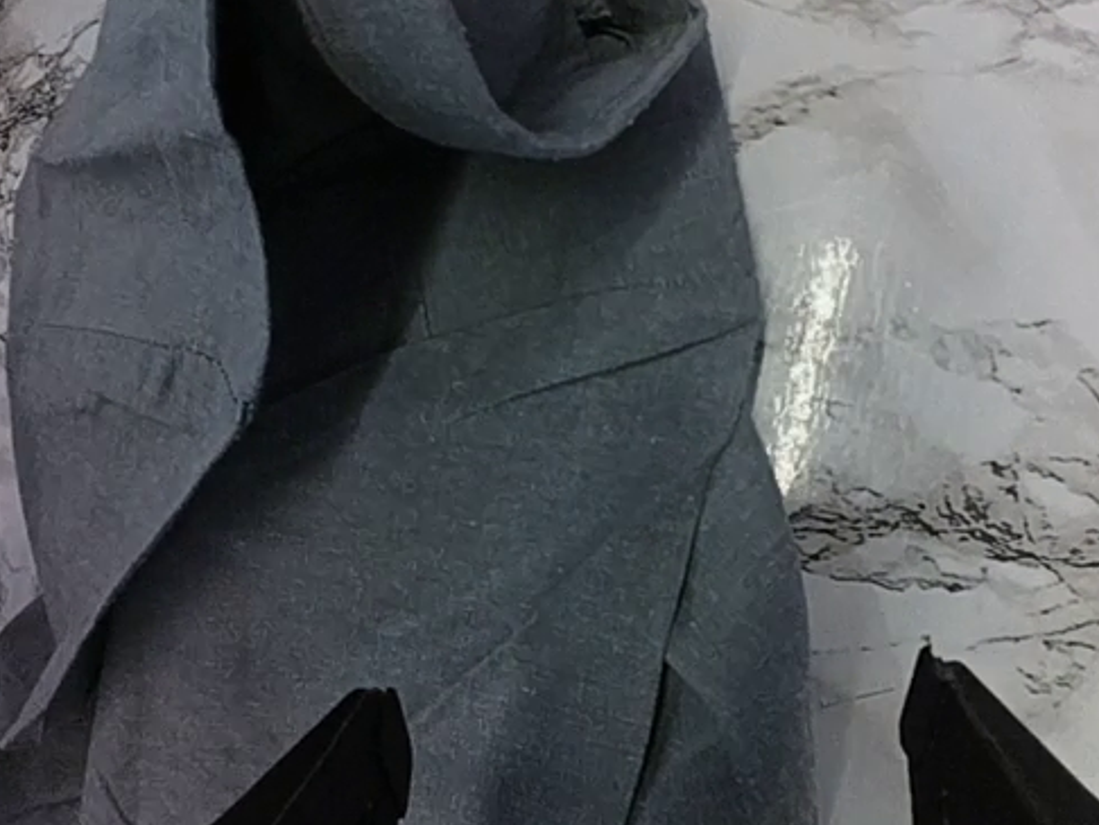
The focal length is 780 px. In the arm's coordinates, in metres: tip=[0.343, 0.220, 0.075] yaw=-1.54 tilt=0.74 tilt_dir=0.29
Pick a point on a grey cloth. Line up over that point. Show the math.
Grey cloth: pixel (385, 353)
Going straight down, the gripper lands at: (687, 679)
Gap right in the image ≈ -0.066 m
Gap up in the image ≈ 0.066 m
Image right, in the arm's axes = (cos(yaw), sin(yaw)) = (cos(-1.54), sin(-1.54)) = (0.031, -1.000)
Image up, in the arm's axes = (-sin(yaw), cos(yaw)) = (1.000, 0.031)
Move = gap right × image right + gap up × image up = -0.066 × (0.031, -1.000) + 0.066 × (1.000, 0.031) = (0.064, 0.068) m
Target = tip + move = (0.343, 0.220) + (0.064, 0.068) = (0.407, 0.288) m
Length of the move = √(0.064² + 0.068²) = 0.093 m
Lined up before the move (within 0.02 m)? 0.093 ≥ 0.02, so no
